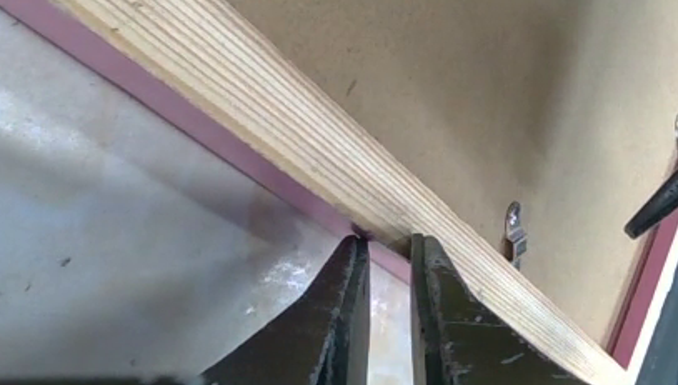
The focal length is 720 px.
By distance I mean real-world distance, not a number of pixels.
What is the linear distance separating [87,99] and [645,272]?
0.774 ft

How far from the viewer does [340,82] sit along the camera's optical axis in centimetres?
14.2

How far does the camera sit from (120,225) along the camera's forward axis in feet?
0.40

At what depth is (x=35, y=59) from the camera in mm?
106

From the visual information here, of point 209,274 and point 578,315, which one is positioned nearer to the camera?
point 209,274

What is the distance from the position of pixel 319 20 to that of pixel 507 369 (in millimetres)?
78

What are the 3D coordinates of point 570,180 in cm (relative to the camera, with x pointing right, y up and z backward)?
(7.2, 0.4, -22.0)

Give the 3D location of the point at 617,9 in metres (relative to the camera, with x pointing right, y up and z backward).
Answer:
(0.088, 0.058, -0.219)

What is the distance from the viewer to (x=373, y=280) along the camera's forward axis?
0.564 feet

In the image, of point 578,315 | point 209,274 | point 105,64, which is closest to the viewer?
point 105,64

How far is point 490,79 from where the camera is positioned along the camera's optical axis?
0.18 meters

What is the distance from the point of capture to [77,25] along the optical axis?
108 millimetres

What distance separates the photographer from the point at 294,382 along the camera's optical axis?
0.264 ft

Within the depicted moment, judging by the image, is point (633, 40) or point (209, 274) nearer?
point (209, 274)

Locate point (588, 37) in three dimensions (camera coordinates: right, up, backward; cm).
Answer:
(7.5, 4.7, -21.0)

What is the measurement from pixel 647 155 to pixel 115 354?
0.684ft

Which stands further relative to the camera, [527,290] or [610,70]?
[610,70]

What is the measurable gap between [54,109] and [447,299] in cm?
6.5

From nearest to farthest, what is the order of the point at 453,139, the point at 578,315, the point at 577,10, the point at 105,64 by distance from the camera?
1. the point at 105,64
2. the point at 453,139
3. the point at 577,10
4. the point at 578,315

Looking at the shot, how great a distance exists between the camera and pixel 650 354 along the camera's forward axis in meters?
0.34

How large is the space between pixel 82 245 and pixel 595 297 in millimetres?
193

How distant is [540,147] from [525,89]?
2.0 cm

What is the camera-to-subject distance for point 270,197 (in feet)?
0.47
